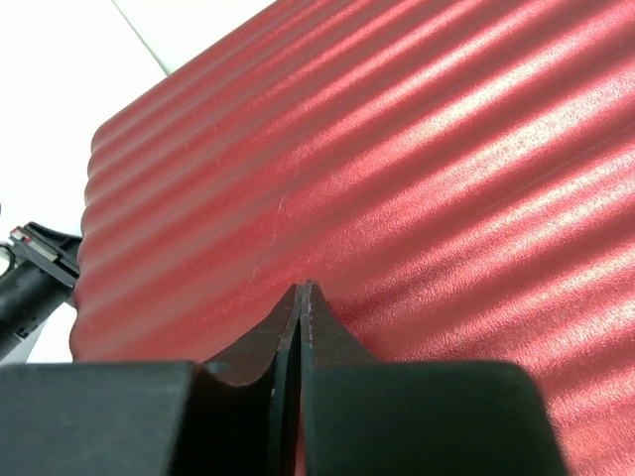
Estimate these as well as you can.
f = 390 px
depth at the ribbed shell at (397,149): 18 cm
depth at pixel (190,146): 24 cm
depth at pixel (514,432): 3 cm
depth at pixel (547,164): 15 cm
